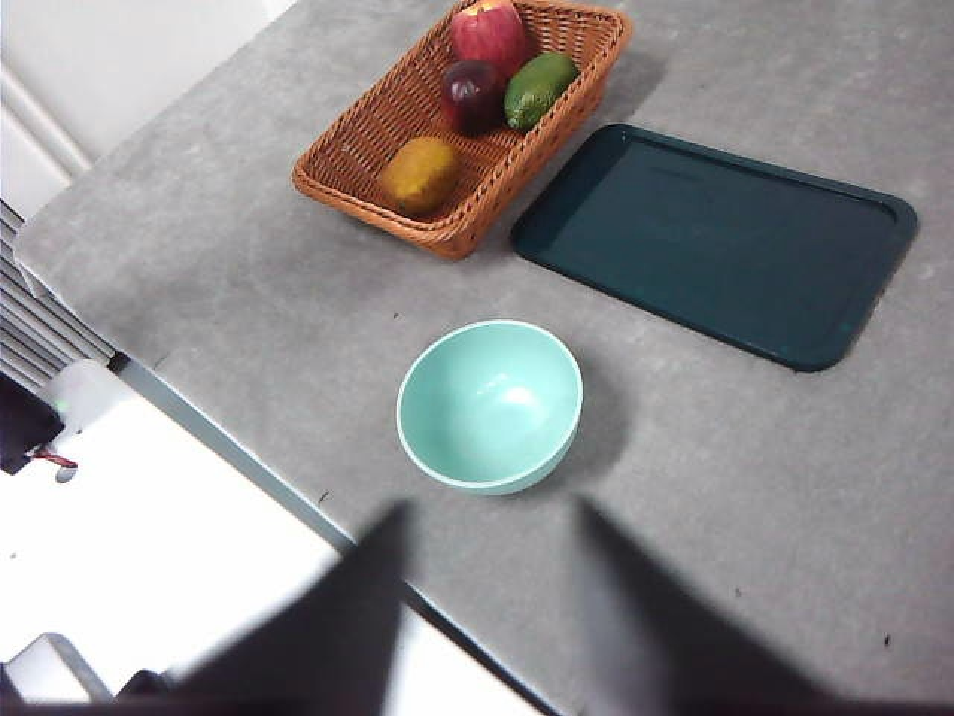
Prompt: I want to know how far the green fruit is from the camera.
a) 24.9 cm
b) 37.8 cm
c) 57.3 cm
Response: c

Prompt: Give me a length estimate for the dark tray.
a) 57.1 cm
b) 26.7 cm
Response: b

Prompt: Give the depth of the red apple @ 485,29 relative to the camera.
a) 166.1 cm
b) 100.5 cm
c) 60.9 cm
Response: c

